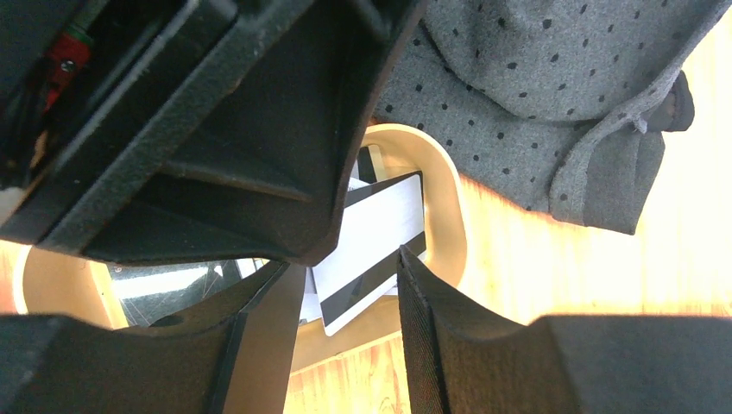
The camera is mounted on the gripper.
Q: the dotted cloth at <532, 81> less than 70 mm from the end effector fingertips
A: No
